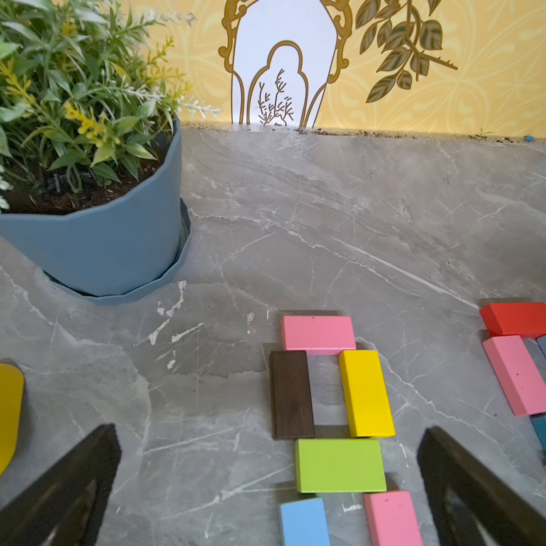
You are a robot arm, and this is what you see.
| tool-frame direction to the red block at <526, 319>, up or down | down |
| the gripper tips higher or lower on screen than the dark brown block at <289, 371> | lower |
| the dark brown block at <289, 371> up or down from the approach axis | down |
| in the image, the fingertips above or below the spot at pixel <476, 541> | above |
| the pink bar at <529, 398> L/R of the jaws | right |
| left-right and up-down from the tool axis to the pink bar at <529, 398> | 0.221 m to the right, then 0.119 m down |
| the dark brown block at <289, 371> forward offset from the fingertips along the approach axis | 0.119 m |
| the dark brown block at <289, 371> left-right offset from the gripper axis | 0.021 m to the right |
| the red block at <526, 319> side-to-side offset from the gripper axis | 0.248 m to the right |
